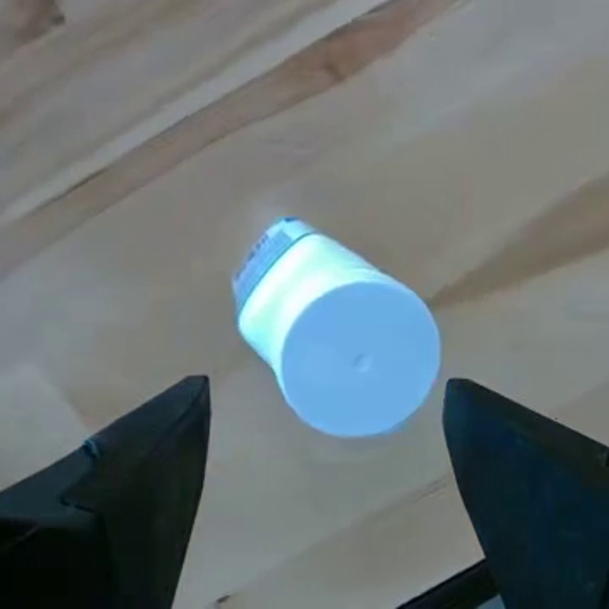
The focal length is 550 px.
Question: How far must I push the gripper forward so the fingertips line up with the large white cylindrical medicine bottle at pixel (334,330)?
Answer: Approximately 0.8 inches

